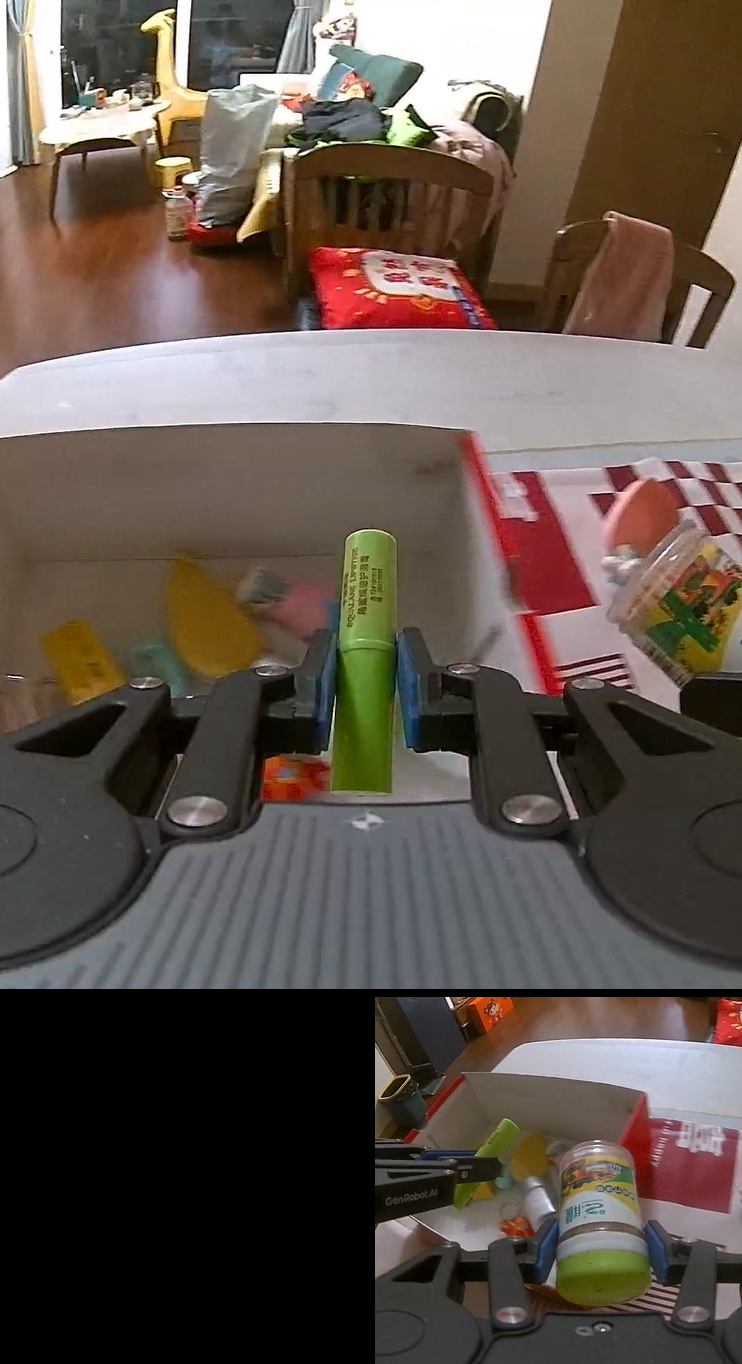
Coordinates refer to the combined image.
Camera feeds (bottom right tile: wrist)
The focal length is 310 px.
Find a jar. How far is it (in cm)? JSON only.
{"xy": [597, 1215], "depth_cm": 12.2}
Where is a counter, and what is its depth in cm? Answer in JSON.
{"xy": [692, 1066], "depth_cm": 48.6}
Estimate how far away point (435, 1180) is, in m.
0.14
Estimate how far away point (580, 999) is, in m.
2.47
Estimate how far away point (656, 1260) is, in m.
0.11
